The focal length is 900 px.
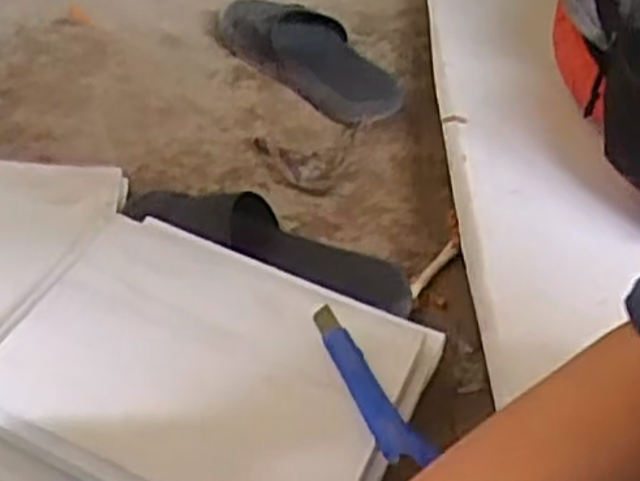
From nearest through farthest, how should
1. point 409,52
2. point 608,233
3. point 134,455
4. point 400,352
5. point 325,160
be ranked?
point 134,455
point 400,352
point 608,233
point 325,160
point 409,52

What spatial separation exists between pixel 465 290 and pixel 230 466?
31.1 centimetres

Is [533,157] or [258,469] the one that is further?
[533,157]

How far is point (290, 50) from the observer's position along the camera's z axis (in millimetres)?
1096

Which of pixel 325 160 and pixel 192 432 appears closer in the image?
pixel 192 432

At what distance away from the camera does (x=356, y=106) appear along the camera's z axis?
1041mm

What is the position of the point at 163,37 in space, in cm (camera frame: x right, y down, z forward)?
(-19.7, -25.6, 113.1)

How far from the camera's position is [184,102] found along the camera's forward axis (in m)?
1.066

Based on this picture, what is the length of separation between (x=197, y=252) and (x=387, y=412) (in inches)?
8.41

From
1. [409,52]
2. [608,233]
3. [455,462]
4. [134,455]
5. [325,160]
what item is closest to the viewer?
[455,462]

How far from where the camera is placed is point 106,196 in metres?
0.871

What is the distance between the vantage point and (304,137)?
993mm

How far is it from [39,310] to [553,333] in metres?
0.395

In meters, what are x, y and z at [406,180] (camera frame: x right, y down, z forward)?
(0.091, -0.064, 0.956)

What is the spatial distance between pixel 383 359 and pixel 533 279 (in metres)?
0.161

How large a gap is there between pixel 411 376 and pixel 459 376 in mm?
95

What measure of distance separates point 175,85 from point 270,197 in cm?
26.4

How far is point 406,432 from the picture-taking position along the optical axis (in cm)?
63.0

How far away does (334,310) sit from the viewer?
69.9 cm

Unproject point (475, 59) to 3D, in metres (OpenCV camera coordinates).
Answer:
(0.187, -0.219, 1.086)

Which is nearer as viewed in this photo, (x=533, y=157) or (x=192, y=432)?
(x=192, y=432)

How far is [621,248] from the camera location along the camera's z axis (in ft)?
2.529

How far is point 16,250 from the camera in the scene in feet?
2.665
